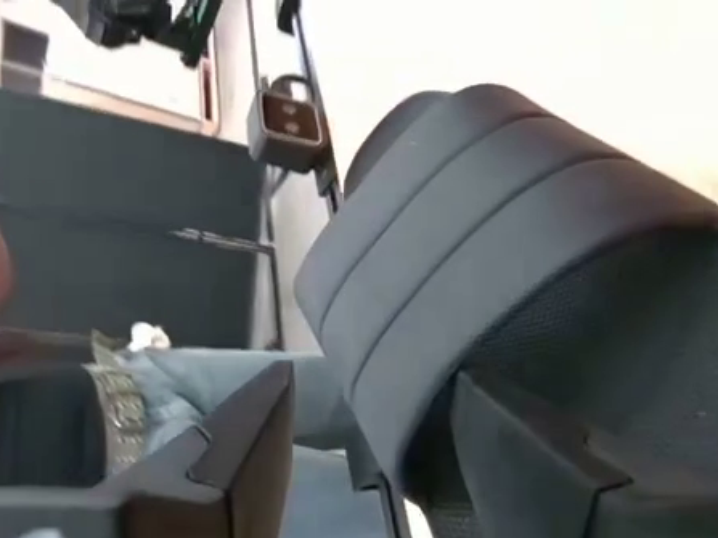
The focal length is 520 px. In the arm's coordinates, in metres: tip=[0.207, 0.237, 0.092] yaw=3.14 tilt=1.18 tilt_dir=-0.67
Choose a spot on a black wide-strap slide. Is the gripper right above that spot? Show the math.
Black wide-strap slide: pixel (572, 331)
Going straight down, the gripper lands at: (403, 381)
Error right in the picture ≈ 0.014 m
Error up in the picture ≈ 0.012 m
Picture right, in the arm's axes = (cos(yaw), sin(yaw)) = (cos(3.14), sin(3.14)) = (-1.000, 0.002)
Picture up, in the arm's axes = (-sin(yaw), cos(yaw)) = (-0.002, -1.000)
Move = error right * picture right + error up * picture up = 0.014 * (-1.000, 0.002) + 0.012 * (-0.002, -1.000) = (-0.014, -0.012) m
New position = tip + move = (0.207, 0.237) + (-0.014, -0.012) = (0.193, 0.225) m
Length of the move = sqrt((-0.014)^2 + (-0.012)^2) = 0.018 m
Lined up (within 0.02 m)? 0.018 < 0.02, so yes
